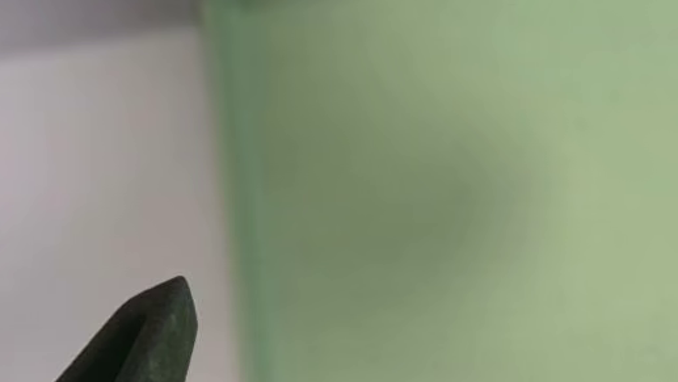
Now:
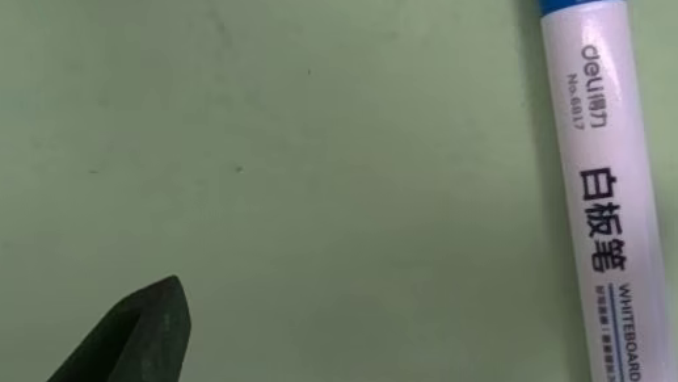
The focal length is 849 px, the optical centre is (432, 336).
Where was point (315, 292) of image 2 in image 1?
out of view
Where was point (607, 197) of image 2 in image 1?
out of view
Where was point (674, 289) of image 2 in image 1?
out of view
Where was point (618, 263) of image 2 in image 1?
out of view
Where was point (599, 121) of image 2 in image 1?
out of view
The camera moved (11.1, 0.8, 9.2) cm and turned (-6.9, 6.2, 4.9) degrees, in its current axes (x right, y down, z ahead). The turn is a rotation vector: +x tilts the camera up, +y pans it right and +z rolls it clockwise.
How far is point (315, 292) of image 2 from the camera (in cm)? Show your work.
In image 1: out of view, so can't triangulate
Depth by eye ≈ 17.2 cm
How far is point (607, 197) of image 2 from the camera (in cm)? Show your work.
In image 1: out of view, so can't triangulate
Depth by eye ≈ 15.2 cm
